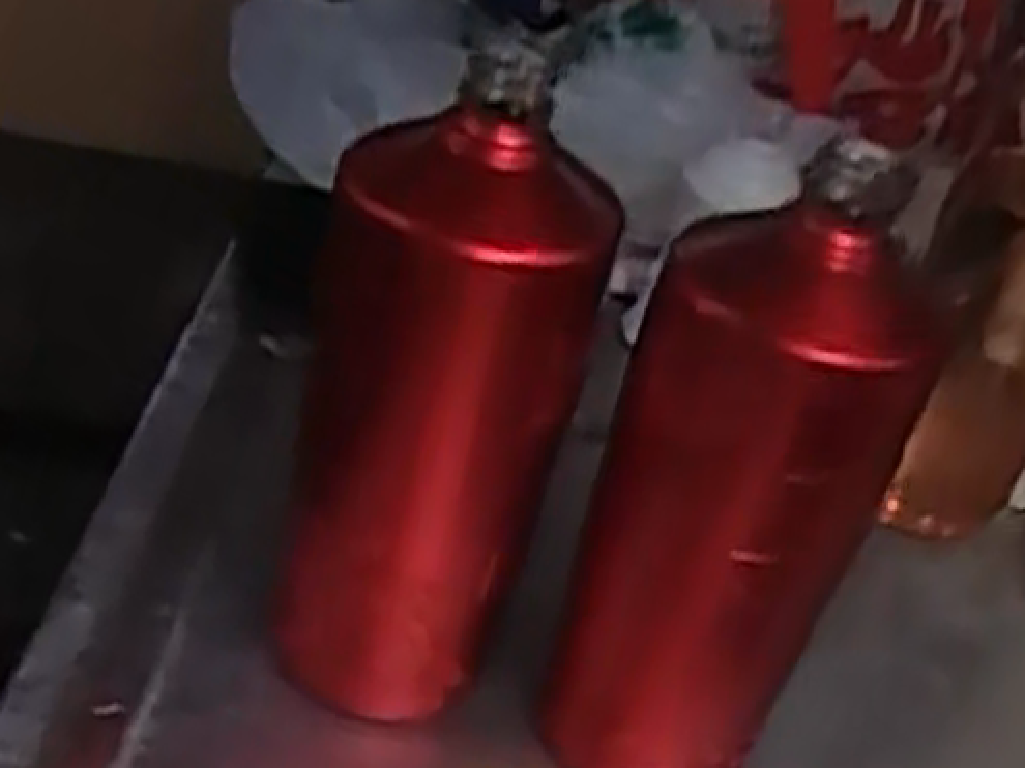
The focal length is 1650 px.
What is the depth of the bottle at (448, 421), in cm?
50.0
